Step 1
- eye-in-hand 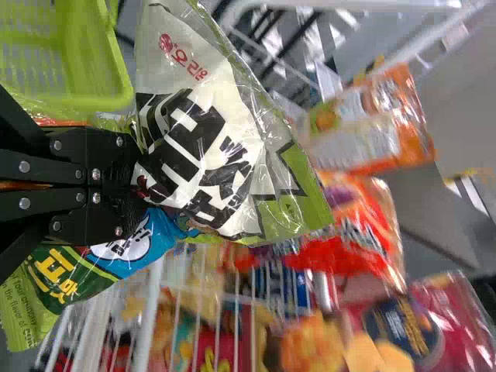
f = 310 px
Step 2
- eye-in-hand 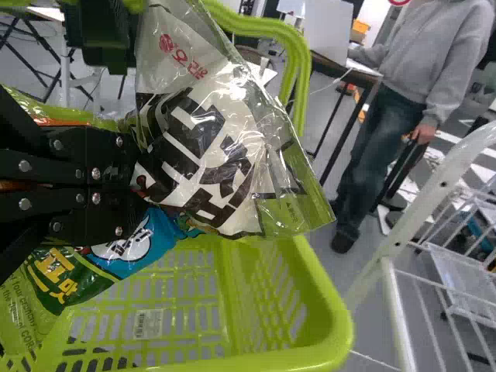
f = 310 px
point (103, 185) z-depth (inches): 5.1
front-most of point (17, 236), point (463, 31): point (17, 236)
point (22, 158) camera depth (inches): 3.6
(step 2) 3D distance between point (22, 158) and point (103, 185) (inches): 1.6
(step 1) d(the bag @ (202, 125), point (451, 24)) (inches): 18.0
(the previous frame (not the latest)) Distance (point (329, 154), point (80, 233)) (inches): 15.0
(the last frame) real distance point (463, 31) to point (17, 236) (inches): 69.8
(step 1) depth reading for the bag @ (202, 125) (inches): 5.8
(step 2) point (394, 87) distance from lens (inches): 62.5
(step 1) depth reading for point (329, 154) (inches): 17.7
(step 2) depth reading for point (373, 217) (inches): 92.7
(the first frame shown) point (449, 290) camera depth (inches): 12.5
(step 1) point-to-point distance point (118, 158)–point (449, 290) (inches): 13.6
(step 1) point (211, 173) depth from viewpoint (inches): 6.0
